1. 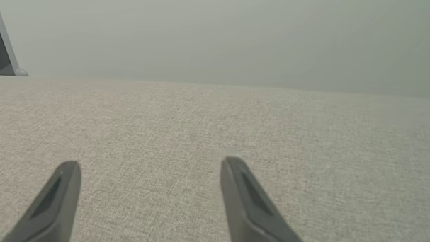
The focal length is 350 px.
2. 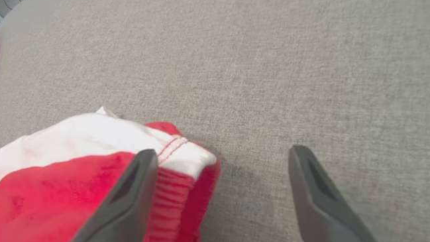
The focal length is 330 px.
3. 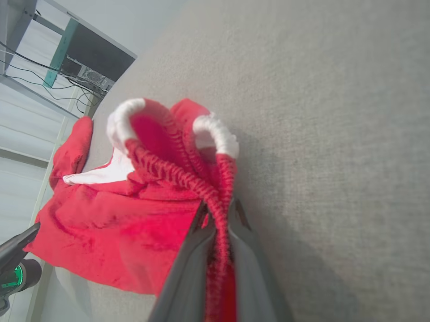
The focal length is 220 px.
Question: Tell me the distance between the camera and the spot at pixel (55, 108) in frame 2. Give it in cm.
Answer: around 29.7 centimetres

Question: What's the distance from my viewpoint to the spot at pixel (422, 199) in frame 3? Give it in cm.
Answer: around 7.0 centimetres

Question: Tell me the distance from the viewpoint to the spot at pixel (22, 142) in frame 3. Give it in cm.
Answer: around 177.4 centimetres

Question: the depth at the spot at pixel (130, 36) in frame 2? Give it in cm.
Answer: around 27.8 centimetres

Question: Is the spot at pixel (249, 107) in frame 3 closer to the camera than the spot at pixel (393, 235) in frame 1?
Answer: yes

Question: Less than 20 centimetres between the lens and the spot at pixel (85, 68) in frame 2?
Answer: no

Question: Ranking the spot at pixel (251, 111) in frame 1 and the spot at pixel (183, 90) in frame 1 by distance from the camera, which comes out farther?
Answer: the spot at pixel (183, 90) in frame 1

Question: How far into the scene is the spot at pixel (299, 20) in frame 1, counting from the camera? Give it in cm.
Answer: around 60.5 centimetres

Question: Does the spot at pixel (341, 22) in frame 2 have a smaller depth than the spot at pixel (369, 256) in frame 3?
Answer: no

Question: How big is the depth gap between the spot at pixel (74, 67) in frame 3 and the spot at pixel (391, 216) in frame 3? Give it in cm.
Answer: around 112.6 centimetres

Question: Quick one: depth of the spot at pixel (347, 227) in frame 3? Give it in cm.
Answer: around 8.3 centimetres

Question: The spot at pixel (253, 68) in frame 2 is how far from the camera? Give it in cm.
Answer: around 18.5 centimetres

